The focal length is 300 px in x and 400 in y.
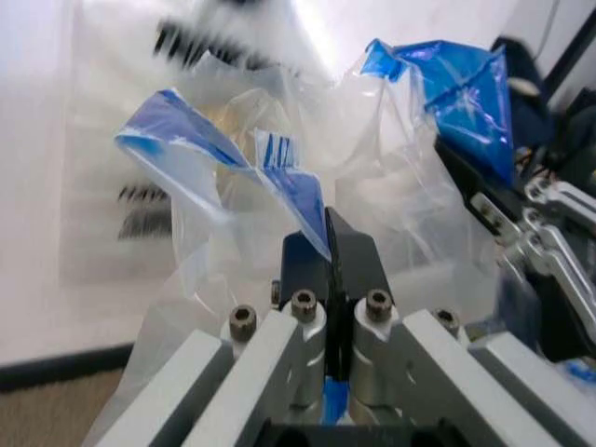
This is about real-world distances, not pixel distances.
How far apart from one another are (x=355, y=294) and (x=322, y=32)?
0.378 m

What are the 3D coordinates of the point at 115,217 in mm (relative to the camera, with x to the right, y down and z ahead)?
(-226, -8, 375)

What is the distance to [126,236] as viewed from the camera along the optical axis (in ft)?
1.299

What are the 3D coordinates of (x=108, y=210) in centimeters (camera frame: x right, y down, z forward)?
(-22.9, -1.4, 36.7)

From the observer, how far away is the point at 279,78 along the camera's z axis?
388 millimetres

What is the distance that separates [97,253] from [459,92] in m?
0.425

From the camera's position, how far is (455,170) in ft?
0.659

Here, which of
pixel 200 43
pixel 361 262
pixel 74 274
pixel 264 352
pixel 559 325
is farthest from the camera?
pixel 74 274

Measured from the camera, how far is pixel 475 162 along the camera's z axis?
0.197 m

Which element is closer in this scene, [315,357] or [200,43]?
[315,357]

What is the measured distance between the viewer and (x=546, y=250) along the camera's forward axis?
0.184m

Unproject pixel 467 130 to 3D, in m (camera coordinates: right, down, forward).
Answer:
(0.110, -0.046, 0.194)

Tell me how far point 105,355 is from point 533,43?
145.7 cm

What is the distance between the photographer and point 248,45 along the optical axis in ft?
1.158

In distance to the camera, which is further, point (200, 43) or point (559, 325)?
point (200, 43)

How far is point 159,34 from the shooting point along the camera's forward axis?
30.2 cm

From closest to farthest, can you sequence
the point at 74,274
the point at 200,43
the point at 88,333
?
the point at 200,43 → the point at 74,274 → the point at 88,333

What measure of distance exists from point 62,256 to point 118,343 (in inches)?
7.98

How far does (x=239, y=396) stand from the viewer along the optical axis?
63mm

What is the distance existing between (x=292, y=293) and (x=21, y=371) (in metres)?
0.591

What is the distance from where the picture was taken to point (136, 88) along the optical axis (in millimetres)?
315

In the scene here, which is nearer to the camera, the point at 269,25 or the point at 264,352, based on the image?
the point at 264,352
